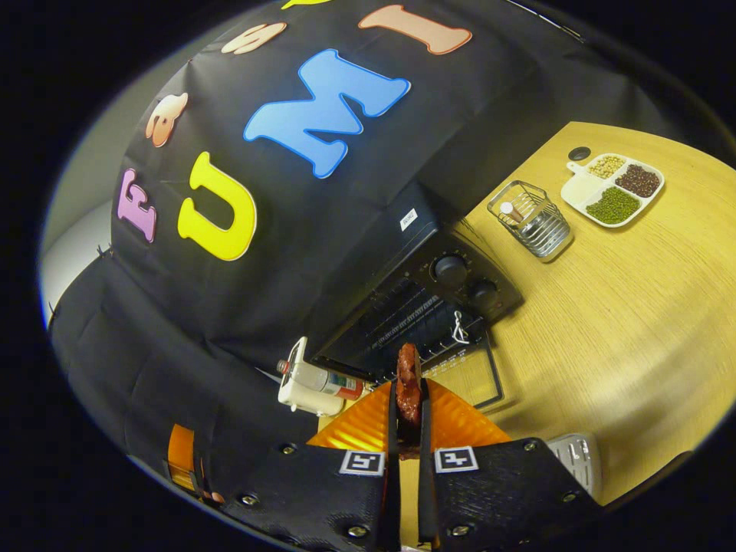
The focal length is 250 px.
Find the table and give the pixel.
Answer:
[647, 307]

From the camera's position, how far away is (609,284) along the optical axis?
7.03 inches

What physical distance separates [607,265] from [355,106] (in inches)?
23.06

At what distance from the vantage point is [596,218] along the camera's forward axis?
0.215 metres

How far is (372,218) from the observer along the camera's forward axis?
601mm

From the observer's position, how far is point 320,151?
505 millimetres

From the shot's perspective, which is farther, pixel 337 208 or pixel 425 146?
pixel 337 208

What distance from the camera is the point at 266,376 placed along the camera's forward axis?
86.7 centimetres

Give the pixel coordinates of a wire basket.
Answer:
(533, 218)

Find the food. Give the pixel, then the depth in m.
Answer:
(408, 383), 0.108 m

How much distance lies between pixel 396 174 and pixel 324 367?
483 millimetres

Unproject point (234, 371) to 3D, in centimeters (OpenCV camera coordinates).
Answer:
(-56.8, 43.4, 84.0)

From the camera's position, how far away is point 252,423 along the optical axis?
90.8 centimetres

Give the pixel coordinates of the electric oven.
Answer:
(402, 299)

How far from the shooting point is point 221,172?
538 mm

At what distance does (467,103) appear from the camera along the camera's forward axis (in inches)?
15.34

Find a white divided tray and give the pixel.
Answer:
(612,192)

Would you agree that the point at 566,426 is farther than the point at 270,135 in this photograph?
No

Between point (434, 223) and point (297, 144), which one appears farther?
point (297, 144)

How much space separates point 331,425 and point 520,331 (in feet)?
0.945

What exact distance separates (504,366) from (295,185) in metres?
0.611

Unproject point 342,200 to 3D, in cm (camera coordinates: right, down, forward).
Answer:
(-6.8, -21.1, 58.1)
